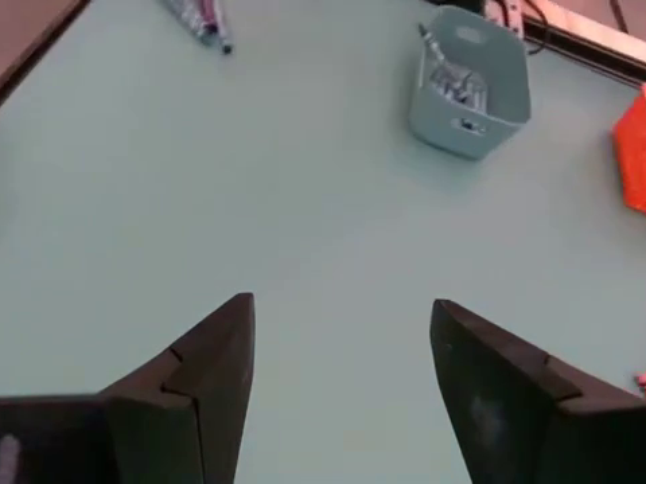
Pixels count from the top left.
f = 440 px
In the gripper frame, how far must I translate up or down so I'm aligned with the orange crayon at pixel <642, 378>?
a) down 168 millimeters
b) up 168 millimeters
a
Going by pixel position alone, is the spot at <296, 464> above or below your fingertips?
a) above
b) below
b
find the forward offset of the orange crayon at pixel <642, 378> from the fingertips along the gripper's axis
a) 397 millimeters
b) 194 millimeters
b
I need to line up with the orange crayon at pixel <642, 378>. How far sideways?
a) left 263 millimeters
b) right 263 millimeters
b
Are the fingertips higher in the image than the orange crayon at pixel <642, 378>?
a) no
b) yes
b
